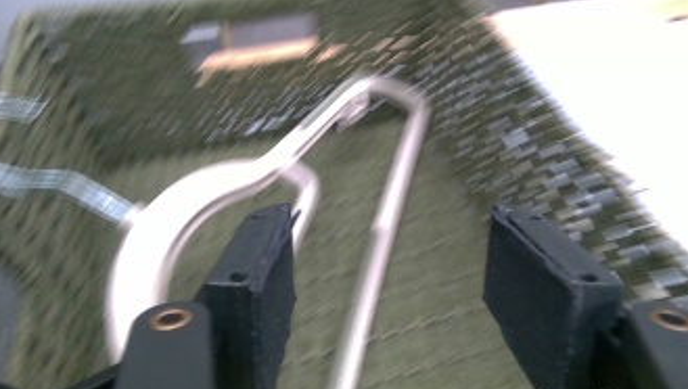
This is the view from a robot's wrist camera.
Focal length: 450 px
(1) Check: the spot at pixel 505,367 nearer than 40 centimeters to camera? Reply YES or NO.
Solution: YES
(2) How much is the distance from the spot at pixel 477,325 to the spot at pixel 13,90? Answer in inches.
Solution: Estimated: 10.7 inches.
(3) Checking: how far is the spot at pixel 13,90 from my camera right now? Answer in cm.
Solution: Around 21.5 centimeters.
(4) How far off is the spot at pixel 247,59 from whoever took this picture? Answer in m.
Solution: It's about 0.310 meters away.
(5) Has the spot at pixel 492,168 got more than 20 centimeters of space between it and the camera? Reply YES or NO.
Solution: YES
